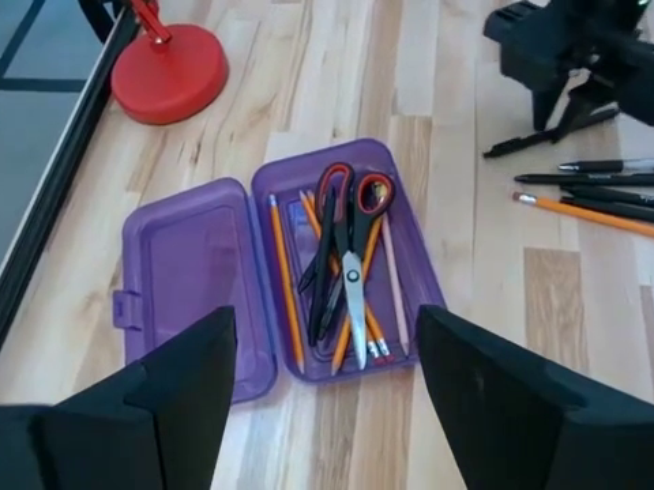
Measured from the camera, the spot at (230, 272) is 42.6cm away.
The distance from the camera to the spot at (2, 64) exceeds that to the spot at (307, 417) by 152.9cm.
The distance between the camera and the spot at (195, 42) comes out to 53.8cm.
